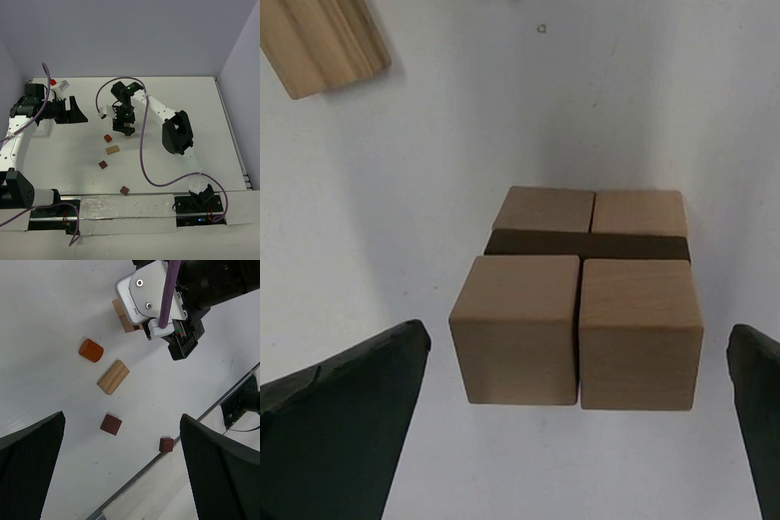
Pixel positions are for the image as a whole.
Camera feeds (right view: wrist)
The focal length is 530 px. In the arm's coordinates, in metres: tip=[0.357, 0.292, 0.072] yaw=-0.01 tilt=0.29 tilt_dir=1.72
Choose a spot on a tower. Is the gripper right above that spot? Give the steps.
Tower: pixel (578, 310)
Spot straight below the gripper: (575, 332)
Gap right in the image ~ 0.002 m
Gap up in the image ~ 0.014 m
Image right, in the arm's axes = (cos(yaw), sin(yaw)) = (cos(-0.01), sin(-0.01)) = (1.000, -0.010)
Image up, in the arm's axes = (-sin(yaw), cos(yaw)) = (0.010, 1.000)
Move = gap right * image right + gap up * image up = 0.002 * (1.000, -0.010) + 0.014 * (0.010, 1.000) = (0.002, 0.014) m
Target = tip + move = (0.357, 0.292) + (0.002, 0.014) = (0.359, 0.306) m
Distance to move = sqrt(0.002**2 + 0.014**2) = 0.014 m
Lined up (within 0.02 m)? 0.014 < 0.02, so yes
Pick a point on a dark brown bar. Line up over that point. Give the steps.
Dark brown bar: pixel (586, 244)
Spot straight below the gripper: (575, 332)
Gap right in the image ~ 0.002 m
Gap up in the image ~ 0.017 m
Image right, in the arm's axes = (cos(yaw), sin(yaw)) = (cos(-0.01), sin(-0.01)) = (1.000, -0.010)
Image up, in the arm's axes = (-sin(yaw), cos(yaw)) = (0.010, 1.000)
Move = gap right * image right + gap up * image up = 0.002 * (1.000, -0.010) + 0.017 * (0.010, 1.000) = (0.002, 0.017) m
Target = tip + move = (0.357, 0.292) + (0.002, 0.017) = (0.359, 0.309) m
Distance to move = sqrt(0.002**2 + 0.017**2) = 0.017 m
Lined up before the move (within 0.02 m)? 0.017 < 0.02, so yes
